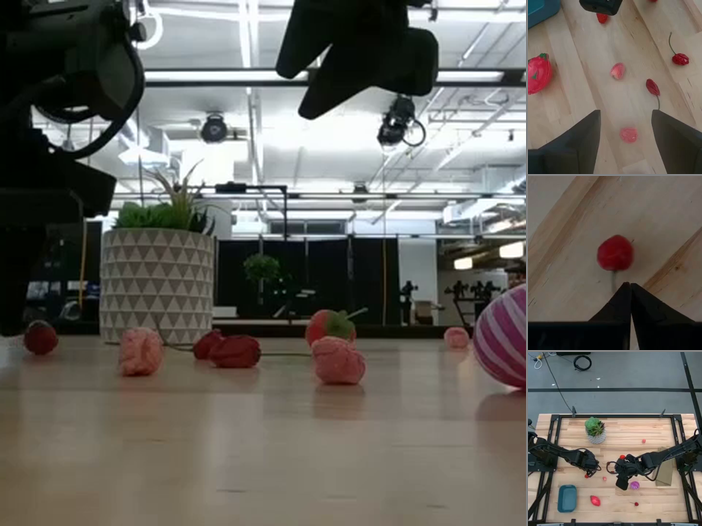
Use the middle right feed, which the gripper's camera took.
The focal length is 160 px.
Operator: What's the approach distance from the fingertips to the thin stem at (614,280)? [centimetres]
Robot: 1.7
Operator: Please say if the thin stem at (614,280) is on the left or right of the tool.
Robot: left
